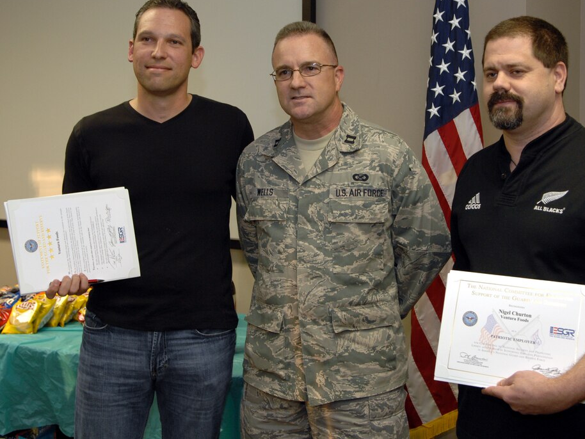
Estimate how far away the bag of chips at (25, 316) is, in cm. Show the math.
Edge pixels: (1, 332), (55, 300)
Physical span: about 28.6 cm
Apparent span = sqrt((55 - 1)^2 + (332 - 300)^2) = 63 px
Focal length: about 580 px
Distance from the camera = focal length * physical span / apparent span = 580 * 28.6 / 63 = 263.3 cm
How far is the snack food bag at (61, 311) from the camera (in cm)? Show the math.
Edge pixels: (67, 295), (52, 327)
Physical span: about 16.0 cm
Apparent span = sqrt((67 - 52)^2 + (327 - 295)^2) = 35 px
Distance from the camera = focal length * physical span / apparent span = 580 * 16.0 / 35 = 265.1 cm
